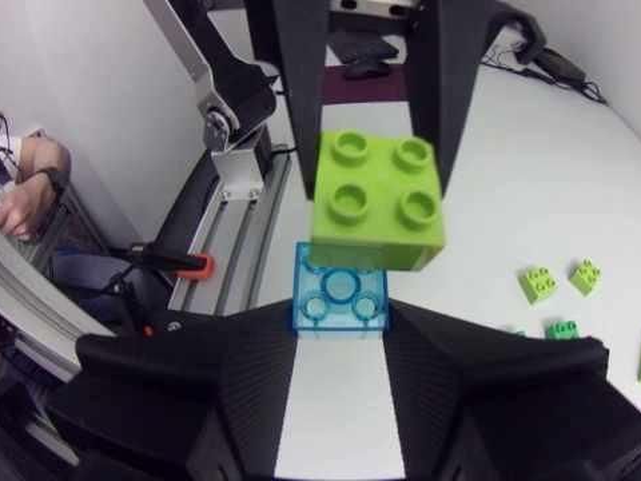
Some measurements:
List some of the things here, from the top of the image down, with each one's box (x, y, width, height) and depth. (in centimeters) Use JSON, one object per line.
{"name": "black keyboard", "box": [327, 31, 72, 33], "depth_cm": 83.9}
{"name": "black power adapter", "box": [534, 48, 52, 36], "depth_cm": 68.8}
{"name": "black computer mouse", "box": [342, 57, 51, 23], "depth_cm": 65.9}

